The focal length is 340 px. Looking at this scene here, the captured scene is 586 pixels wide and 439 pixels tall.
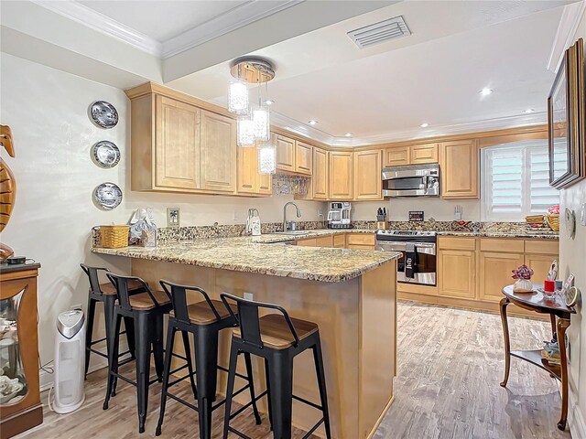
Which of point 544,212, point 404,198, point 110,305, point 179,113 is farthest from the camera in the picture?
point 404,198

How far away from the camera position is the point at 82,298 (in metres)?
2.67

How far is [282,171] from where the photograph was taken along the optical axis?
4512 millimetres

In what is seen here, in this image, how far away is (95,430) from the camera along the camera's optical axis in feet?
6.38

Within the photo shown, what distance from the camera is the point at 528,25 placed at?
224 centimetres

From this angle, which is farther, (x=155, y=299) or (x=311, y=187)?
(x=311, y=187)

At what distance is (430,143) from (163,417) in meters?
4.69

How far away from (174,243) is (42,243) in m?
0.98

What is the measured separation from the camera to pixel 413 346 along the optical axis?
3158 millimetres

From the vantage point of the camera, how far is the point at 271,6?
2055 mm

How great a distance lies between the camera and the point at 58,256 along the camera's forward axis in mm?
2500

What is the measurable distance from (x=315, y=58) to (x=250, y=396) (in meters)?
2.29

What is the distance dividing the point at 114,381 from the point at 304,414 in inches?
52.6

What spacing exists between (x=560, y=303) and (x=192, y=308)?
2.18 meters

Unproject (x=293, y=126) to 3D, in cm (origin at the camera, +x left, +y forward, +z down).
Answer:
(-1, 464, -128)

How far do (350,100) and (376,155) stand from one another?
1884 millimetres

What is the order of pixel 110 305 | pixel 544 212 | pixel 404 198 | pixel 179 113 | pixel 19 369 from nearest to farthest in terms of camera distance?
pixel 19 369, pixel 110 305, pixel 179 113, pixel 544 212, pixel 404 198

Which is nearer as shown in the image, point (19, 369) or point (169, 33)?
point (19, 369)

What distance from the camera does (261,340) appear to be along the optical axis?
1.54 metres

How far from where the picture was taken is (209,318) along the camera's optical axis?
1827 millimetres

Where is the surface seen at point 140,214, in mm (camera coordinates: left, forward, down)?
(1338, 2947, -44)

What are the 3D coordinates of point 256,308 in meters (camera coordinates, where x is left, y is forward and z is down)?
(0.16, 1.52, 0.40)
